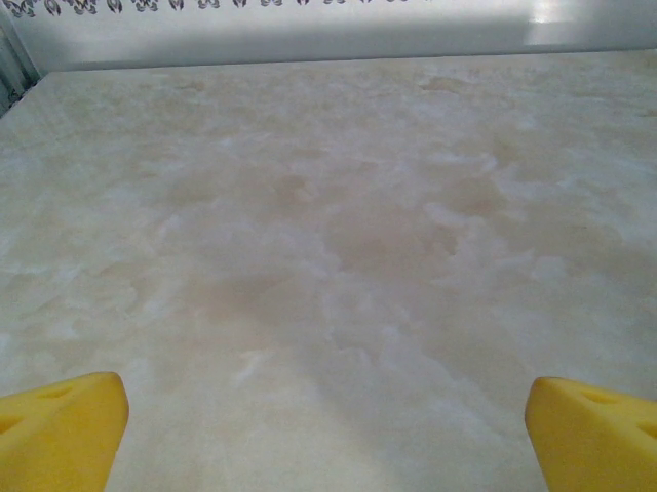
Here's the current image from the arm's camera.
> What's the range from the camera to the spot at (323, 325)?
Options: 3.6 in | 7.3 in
7.3 in
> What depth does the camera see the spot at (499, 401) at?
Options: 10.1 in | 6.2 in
6.2 in
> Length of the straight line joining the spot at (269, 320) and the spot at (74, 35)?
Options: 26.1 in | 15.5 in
15.5 in
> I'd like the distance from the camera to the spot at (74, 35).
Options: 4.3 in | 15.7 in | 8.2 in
15.7 in
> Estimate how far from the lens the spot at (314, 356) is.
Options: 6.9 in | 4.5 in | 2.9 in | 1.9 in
6.9 in
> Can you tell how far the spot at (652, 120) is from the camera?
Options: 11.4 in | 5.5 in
11.4 in
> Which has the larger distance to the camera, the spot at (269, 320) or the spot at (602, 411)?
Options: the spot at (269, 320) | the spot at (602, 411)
the spot at (269, 320)
